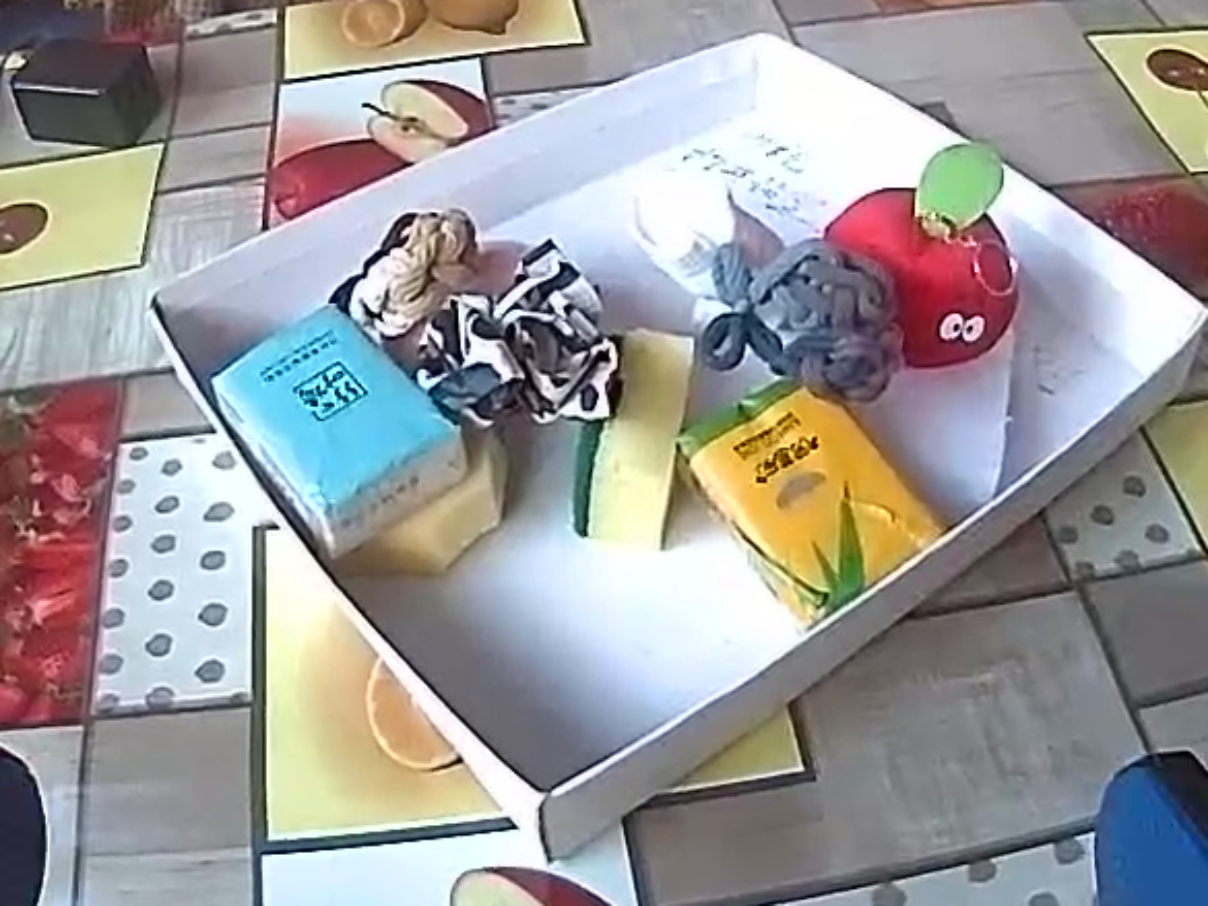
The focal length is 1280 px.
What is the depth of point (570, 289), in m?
0.415
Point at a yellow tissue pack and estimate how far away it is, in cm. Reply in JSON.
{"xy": [802, 492], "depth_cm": 37.7}
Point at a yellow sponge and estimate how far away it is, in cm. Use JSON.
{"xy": [451, 514], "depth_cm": 39.3}
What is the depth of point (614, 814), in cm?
34.3
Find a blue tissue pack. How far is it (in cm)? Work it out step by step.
Pixel: (327, 407)
Edges: (265, 481), (410, 376)
Size in pixels = √((410 - 265)² + (481 - 376)²) = 179 px
Actual size ≈ 5.6 cm
Distance from the camera = focal length · actual size / size in pixels = 1280 · 5.6 / 179 = 40.0 cm
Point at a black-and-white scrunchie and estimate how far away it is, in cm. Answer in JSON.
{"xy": [523, 341], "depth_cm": 38.8}
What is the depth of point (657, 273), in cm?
50.8
